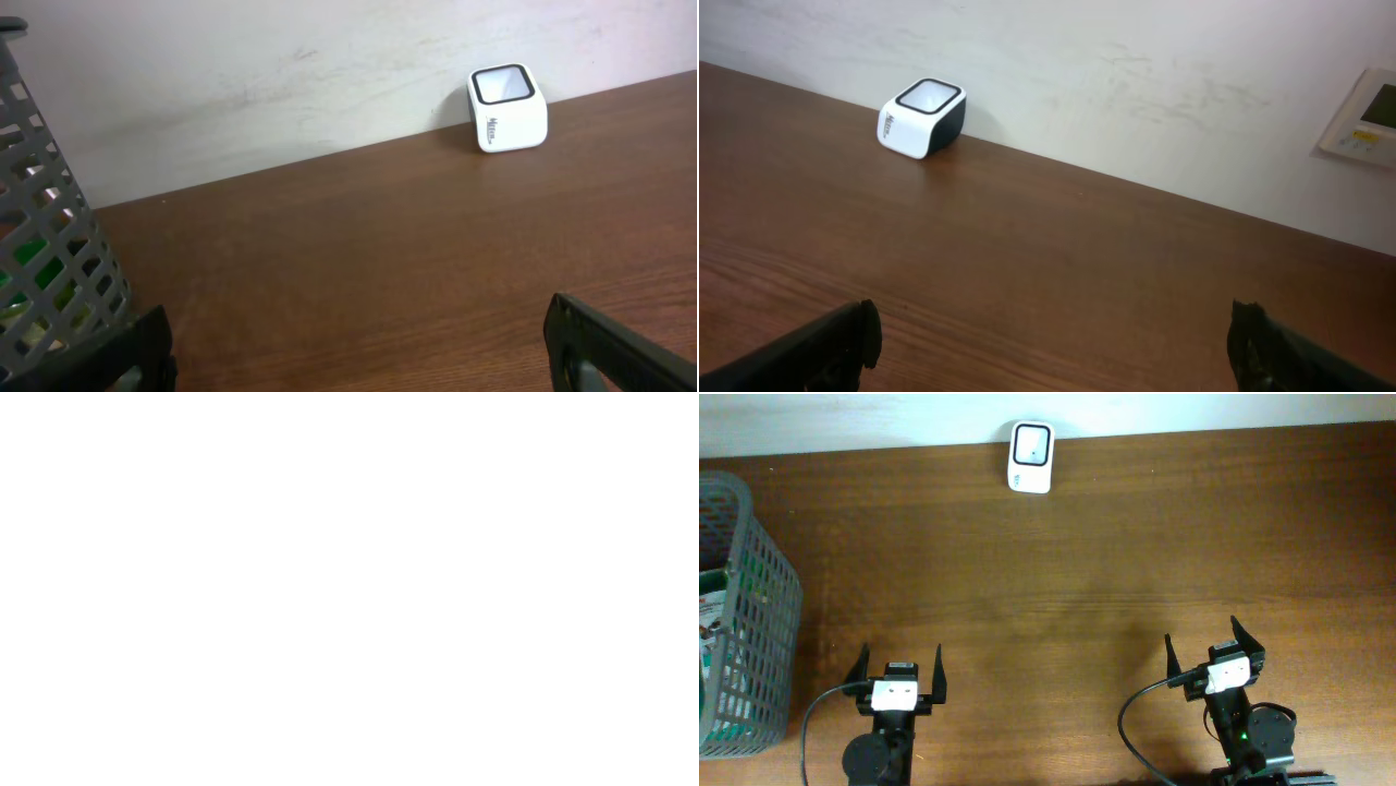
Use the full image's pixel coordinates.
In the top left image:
The spot at [362, 98] is further than the spot at [290, 275] by how much? Answer in a sentence. -> The front-to-back separation from the spot at [290, 275] back to the spot at [362, 98] is 0.206 meters.
What is the distance between the camera and the basket at pixel [49, 250]? Answer in a sentence. -> Along the camera's viewing axis, the basket at pixel [49, 250] is 0.252 meters out.
What's the depth to the scanner at pixel [508, 109]? Answer in a sentence. -> Seen from the camera, the scanner at pixel [508, 109] lies at a depth of 0.468 meters.
How far away from the viewer does the spot at [630, 263] sit? Answer in a sentence. -> As far as I can tell, the spot at [630, 263] is 0.290 meters from the camera.
